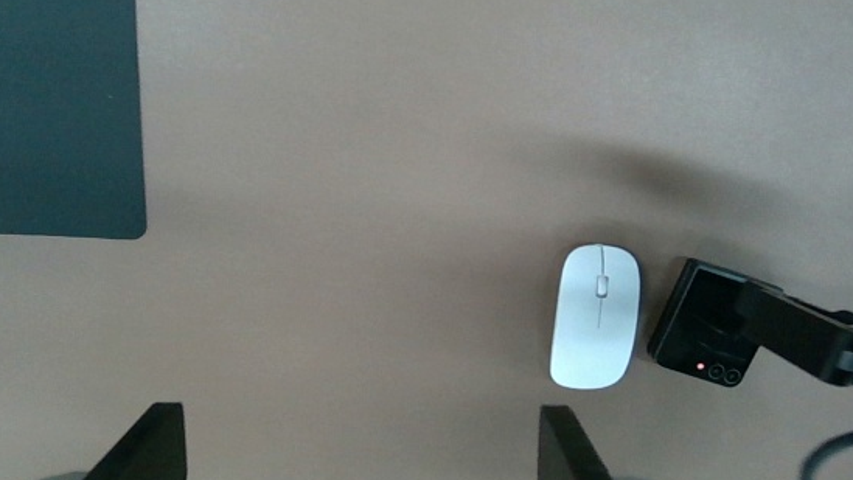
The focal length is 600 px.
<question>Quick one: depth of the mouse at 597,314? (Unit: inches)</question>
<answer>Approximately 16.7 in.</answer>
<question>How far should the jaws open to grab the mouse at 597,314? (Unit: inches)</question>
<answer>Approximately 2.4 in.</answer>
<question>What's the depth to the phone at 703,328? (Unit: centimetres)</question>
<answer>Approximately 43.4 cm.</answer>
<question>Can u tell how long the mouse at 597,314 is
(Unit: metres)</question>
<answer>Approximately 0.110 m.</answer>
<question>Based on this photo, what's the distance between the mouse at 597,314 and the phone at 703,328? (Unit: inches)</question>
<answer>Approximately 3.2 in.</answer>
